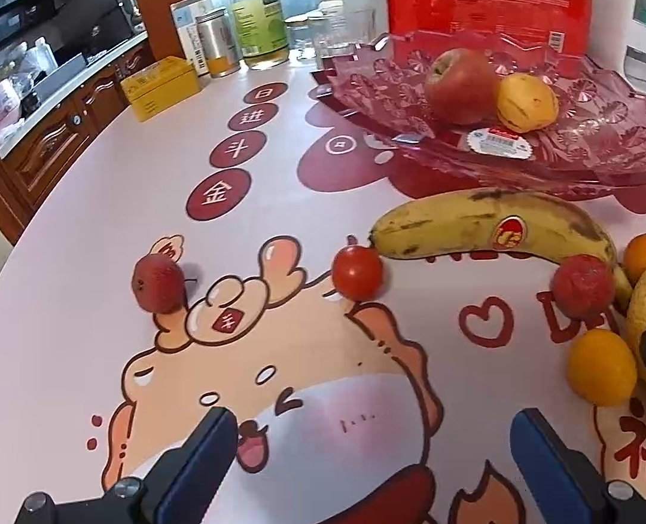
In this photo, of the red apple near (459, 85) and the yellow tin near (160, 86), the more distant one is the yellow tin.
Looking at the cherry tomato near (357, 271) and the yellow fruit near (526, 103), what sits nearer the lens is the cherry tomato.
Of the banana near (491, 230) and point (620, 57), the more remote from the camera is point (620, 57).
Between point (355, 437) and point (240, 300), the one lying at greater depth is point (240, 300).
